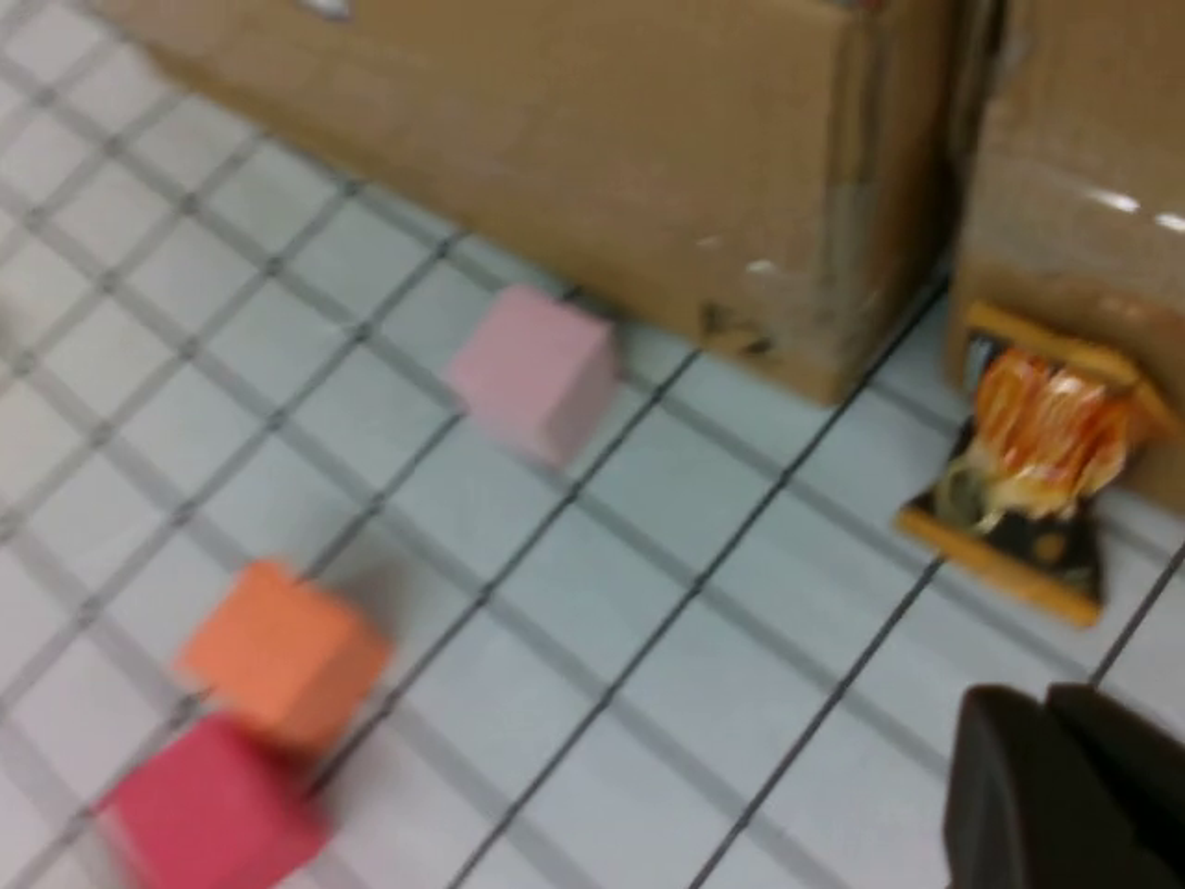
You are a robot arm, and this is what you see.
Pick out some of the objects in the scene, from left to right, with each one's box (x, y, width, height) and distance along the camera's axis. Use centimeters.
1. pink cube: [100, 717, 228, 172]; 27.2 cm
2. brown cardboard box: [100, 0, 855, 400]; 24.1 cm
3. orange cube: [176, 561, 215, 197]; 28.7 cm
4. pink cube: [446, 285, 171, 182]; 31.9 cm
5. snack wrapper: [898, 304, 285, 322]; 26.6 cm
6. brown cardboard box: [948, 0, 237, 511]; 21.6 cm

